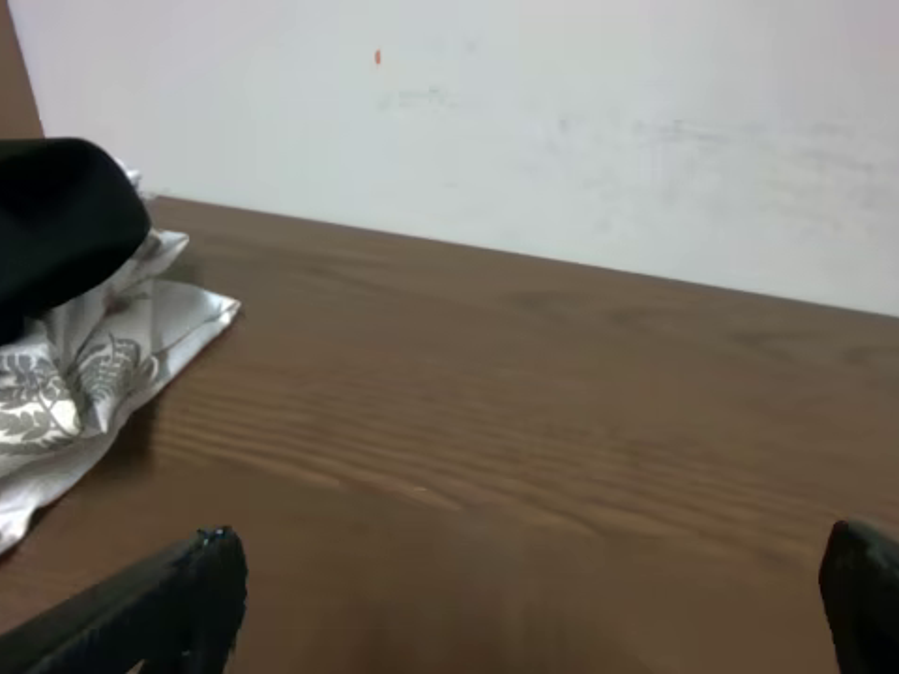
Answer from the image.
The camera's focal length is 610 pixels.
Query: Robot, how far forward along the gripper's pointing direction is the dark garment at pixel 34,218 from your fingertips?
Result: 20.6 centimeters
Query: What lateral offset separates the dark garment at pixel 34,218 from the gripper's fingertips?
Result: 22.9 centimeters to the left
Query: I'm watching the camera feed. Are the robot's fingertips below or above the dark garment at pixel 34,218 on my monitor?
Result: below
